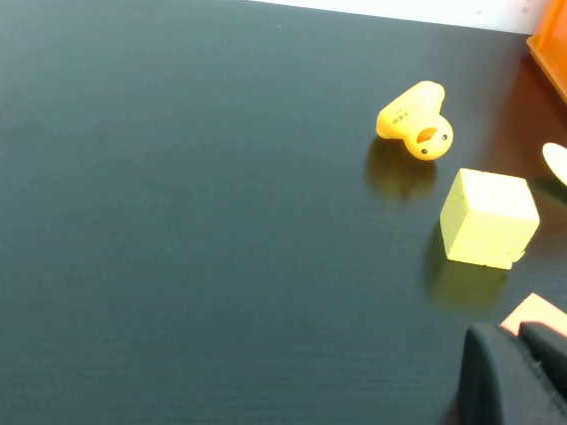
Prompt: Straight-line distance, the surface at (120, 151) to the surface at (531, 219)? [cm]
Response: 23.5

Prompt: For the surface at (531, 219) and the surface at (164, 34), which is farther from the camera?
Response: surface at (164, 34)

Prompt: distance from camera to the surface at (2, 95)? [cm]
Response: 39.2

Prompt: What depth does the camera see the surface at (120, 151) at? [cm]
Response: 36.7

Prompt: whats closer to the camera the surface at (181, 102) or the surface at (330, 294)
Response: surface at (330, 294)

